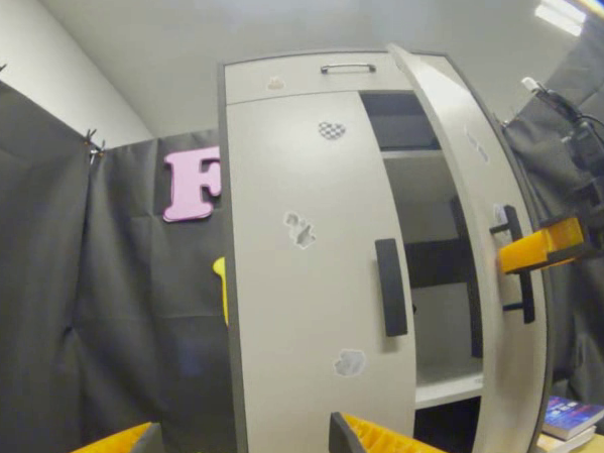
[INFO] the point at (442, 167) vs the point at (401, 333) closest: point at (401, 333)
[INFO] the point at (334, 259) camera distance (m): 0.50
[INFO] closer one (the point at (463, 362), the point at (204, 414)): point at (463, 362)
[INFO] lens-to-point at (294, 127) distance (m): 0.59
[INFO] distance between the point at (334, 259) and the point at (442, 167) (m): 0.34
